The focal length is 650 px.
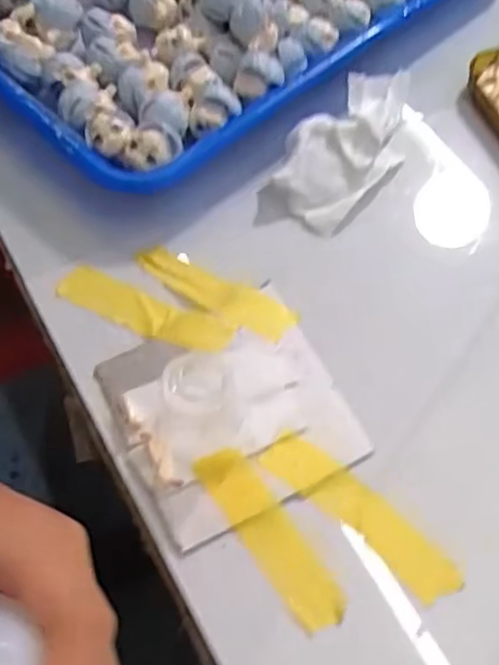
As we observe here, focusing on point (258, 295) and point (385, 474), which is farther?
point (258, 295)

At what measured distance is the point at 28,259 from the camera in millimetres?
327

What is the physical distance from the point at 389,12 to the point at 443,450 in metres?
0.262

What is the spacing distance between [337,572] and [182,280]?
151 millimetres

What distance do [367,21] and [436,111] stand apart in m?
0.064

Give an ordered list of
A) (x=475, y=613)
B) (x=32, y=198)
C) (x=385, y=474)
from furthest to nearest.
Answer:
(x=32, y=198) → (x=385, y=474) → (x=475, y=613)

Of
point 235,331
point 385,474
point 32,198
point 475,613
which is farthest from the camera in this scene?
point 32,198

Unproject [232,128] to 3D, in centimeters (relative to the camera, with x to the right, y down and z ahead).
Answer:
(-0.7, -10.4, 34.1)

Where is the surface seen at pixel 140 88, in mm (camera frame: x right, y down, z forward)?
(-53, -123, 344)

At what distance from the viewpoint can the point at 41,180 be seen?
0.339 meters

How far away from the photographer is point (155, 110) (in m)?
0.333

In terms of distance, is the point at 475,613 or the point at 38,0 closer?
the point at 475,613

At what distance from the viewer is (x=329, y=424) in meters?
0.276

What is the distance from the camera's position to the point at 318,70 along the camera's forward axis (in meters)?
0.354

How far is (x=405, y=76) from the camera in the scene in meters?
0.369

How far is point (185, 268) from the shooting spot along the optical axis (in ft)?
1.046

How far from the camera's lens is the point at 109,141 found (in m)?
0.323

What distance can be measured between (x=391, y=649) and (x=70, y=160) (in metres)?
0.259

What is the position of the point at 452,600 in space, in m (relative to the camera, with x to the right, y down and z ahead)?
(0.079, 0.105, 0.240)

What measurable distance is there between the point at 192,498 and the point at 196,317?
0.085 meters

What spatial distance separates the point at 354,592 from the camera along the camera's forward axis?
0.245 metres

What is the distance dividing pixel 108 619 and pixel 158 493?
0.076m

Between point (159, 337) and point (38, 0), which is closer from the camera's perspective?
point (159, 337)
